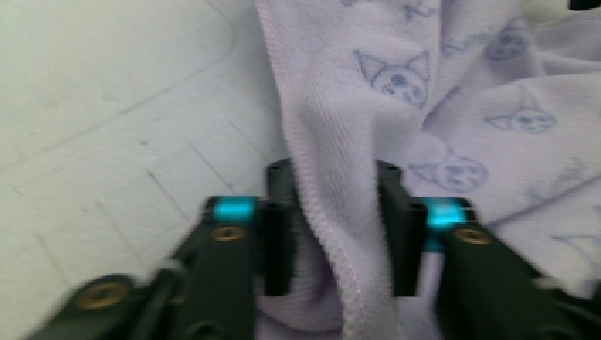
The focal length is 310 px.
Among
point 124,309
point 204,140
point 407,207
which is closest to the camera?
point 124,309

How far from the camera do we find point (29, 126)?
12.2 centimetres

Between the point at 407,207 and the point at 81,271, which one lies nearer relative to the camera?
the point at 407,207

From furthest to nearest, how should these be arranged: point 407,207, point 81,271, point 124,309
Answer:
1. point 81,271
2. point 407,207
3. point 124,309

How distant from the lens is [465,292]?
0.197 ft

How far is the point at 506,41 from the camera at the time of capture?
0.565ft

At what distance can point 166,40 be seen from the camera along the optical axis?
0.517 feet

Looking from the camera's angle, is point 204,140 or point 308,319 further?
point 204,140

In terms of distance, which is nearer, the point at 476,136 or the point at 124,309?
the point at 124,309

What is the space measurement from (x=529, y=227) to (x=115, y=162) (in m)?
0.157

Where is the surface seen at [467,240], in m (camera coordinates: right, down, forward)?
(0.037, 0.015, 0.067)

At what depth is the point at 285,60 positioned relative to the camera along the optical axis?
11.7 cm

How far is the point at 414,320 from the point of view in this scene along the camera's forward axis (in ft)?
0.296

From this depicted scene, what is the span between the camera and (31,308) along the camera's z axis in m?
0.093

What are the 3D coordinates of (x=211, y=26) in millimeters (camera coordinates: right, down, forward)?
(-49, -79, 168)

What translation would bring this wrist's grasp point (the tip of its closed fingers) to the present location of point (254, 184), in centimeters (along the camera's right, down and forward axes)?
(-2.8, -0.1, 1.2)

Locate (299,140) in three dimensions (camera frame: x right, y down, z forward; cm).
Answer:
(0.0, -0.9, 9.7)

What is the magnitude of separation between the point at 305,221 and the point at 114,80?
11.4 centimetres

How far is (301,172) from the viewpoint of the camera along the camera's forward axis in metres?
0.093

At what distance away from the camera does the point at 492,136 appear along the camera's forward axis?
5.28 inches

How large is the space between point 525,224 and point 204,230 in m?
0.110

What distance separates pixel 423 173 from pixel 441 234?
0.150 ft

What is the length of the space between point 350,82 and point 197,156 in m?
0.068

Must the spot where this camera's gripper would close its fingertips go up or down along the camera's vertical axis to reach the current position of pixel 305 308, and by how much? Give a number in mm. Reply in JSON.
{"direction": "down", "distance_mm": 31}

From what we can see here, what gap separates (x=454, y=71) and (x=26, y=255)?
0.186 meters

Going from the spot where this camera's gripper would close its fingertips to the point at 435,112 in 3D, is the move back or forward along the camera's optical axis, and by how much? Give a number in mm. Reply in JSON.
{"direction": "forward", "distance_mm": 29}

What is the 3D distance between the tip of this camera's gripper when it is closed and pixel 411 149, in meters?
0.039
